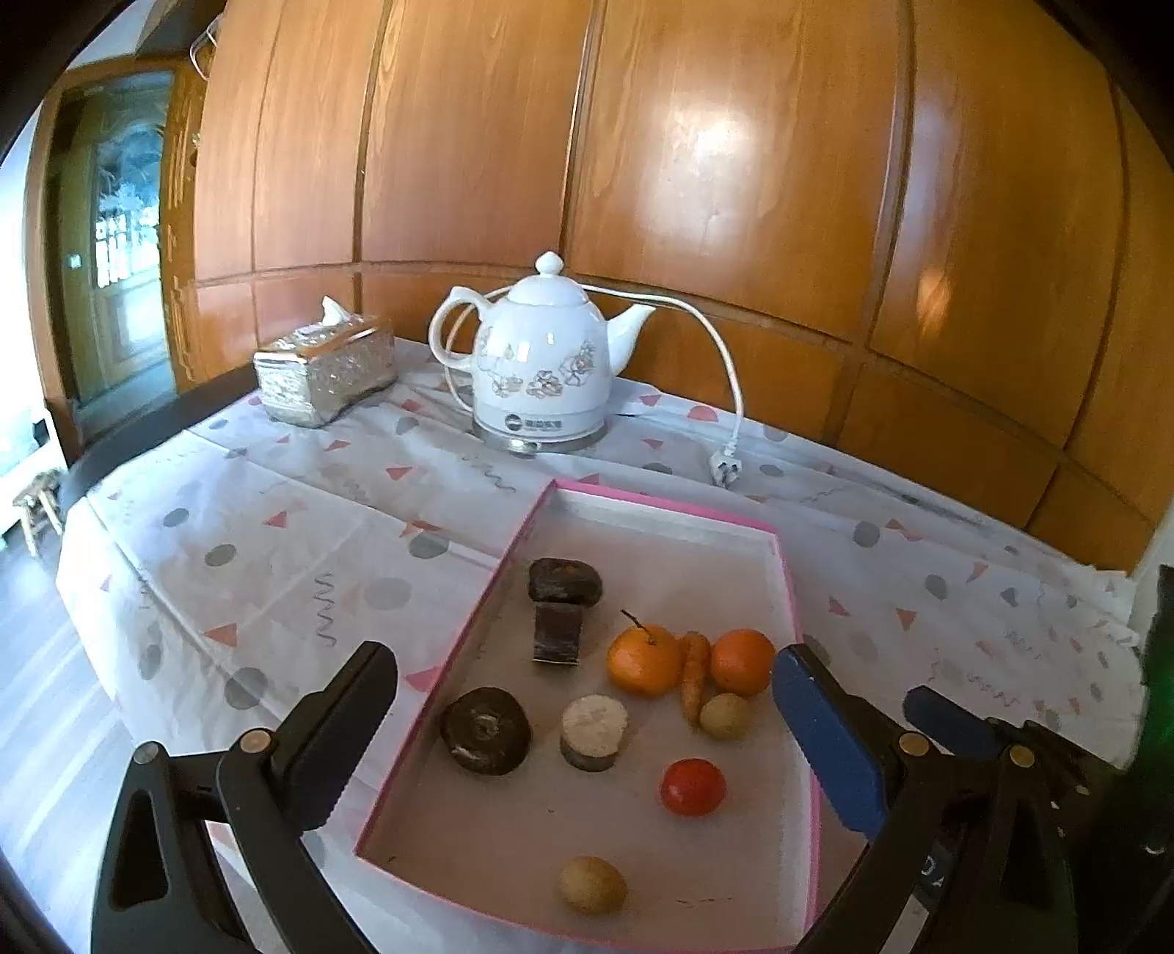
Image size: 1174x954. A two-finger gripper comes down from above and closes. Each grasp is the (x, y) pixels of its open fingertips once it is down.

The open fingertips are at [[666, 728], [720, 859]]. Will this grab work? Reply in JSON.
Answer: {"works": true}

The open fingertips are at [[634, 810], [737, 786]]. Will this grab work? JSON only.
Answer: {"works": true}

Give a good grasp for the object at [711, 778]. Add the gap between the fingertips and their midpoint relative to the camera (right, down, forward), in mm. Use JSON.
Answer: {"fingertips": [[646, 763], [726, 825]], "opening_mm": 52, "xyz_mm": [50, 136, 181]}

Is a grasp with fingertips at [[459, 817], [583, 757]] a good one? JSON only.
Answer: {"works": false, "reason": "finger_hits_object"}

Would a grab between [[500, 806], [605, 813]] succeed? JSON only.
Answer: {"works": false, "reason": "misses"}

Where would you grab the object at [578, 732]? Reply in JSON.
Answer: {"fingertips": [[539, 735], [640, 746]]}

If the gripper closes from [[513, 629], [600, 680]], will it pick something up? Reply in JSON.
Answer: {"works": true}

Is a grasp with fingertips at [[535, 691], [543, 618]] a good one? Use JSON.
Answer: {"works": true}

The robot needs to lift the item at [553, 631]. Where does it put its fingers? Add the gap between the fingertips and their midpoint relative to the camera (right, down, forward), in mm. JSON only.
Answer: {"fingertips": [[514, 650], [596, 656]], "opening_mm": 46, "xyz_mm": [-15, 80, 243]}

